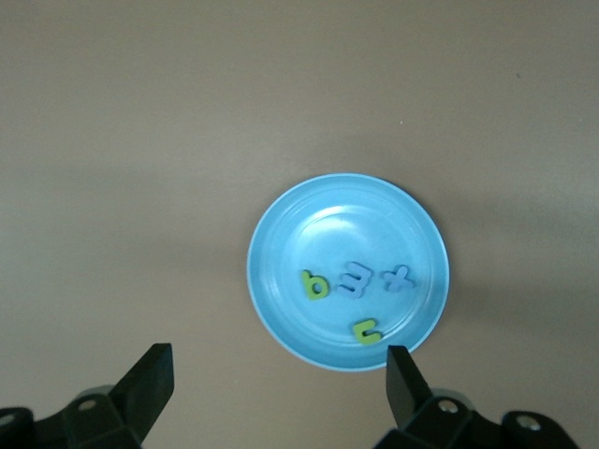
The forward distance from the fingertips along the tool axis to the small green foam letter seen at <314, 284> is 221 millimeters.
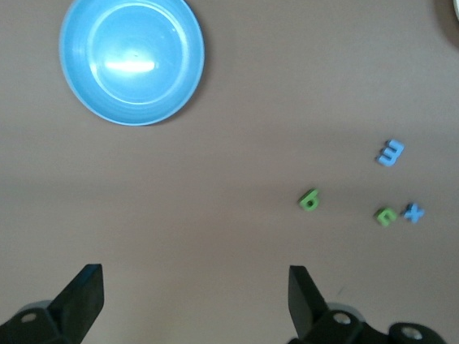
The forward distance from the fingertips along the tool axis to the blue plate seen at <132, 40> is 303 millimeters.
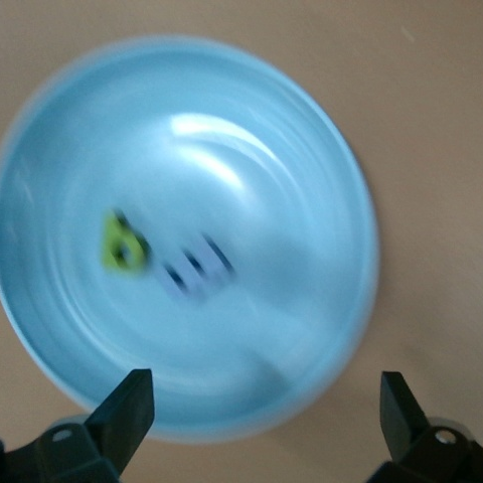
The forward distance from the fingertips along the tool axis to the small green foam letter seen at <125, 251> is 56 millimeters.
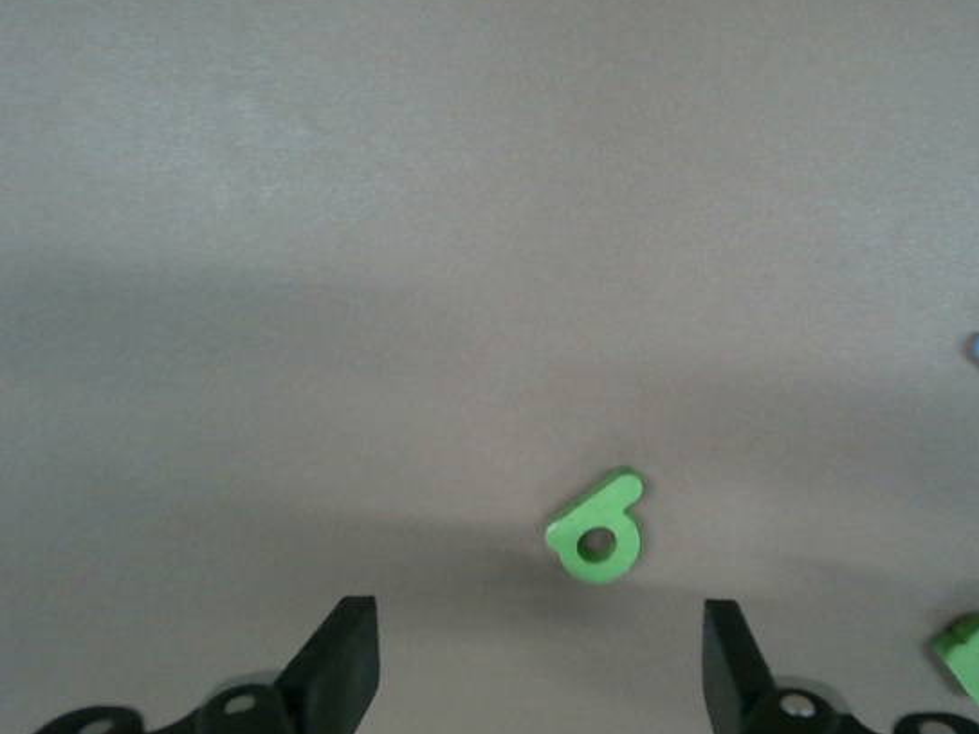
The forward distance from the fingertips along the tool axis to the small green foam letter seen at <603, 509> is 36 millimeters.
